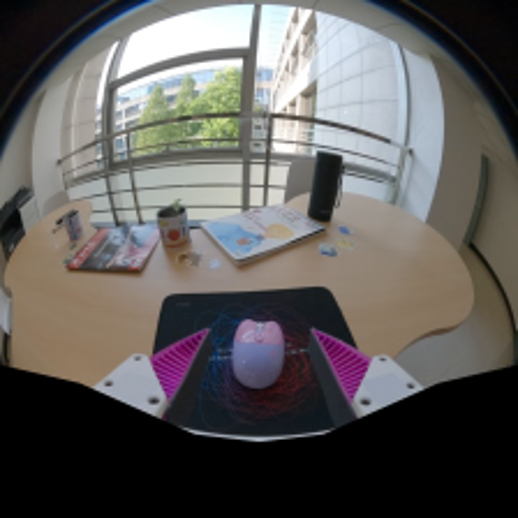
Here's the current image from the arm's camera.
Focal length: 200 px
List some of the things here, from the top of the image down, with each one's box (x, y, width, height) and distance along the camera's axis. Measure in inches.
- black cylindrical speaker: [308, 150, 34, 72], 20.0 in
- potted plant: [157, 199, 33, 48], 15.8 in
- white book: [201, 204, 125, 62], 19.3 in
- red magazine: [67, 224, 93, 47], 16.8 in
- small sticker: [335, 238, 19, 12], 19.8 in
- small sticker: [319, 243, 19, 14], 18.9 in
- small sticker: [208, 259, 14, 12], 16.1 in
- black mouse pad: [153, 287, 203, 150], 7.7 in
- pink purple computer mouse: [231, 319, 53, 69], 8.6 in

